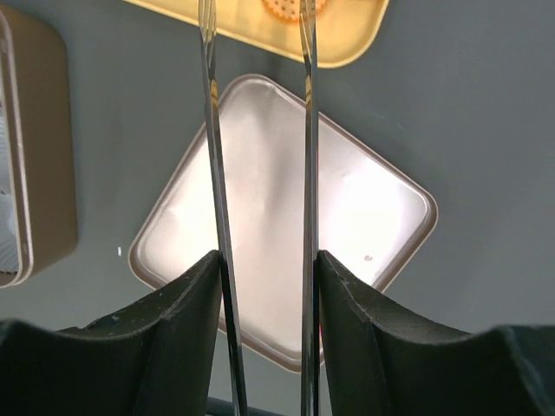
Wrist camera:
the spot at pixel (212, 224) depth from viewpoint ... 0.272 m
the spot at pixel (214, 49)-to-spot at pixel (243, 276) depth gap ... 0.039 m
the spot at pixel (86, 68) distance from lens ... 0.249 m
